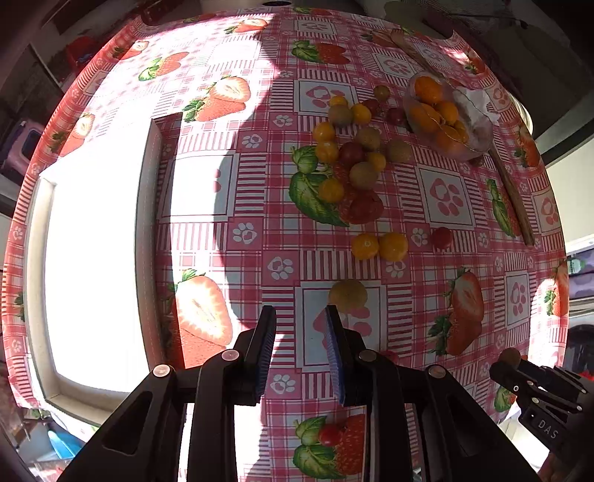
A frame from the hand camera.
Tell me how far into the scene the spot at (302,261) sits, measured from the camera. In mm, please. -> About 181 mm
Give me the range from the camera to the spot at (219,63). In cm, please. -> About 22.5 cm
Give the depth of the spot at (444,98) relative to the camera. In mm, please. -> About 203 mm
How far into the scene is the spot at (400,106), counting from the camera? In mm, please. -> About 230 mm
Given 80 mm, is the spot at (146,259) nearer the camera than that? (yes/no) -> No
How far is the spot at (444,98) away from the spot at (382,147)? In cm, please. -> About 14.0 cm
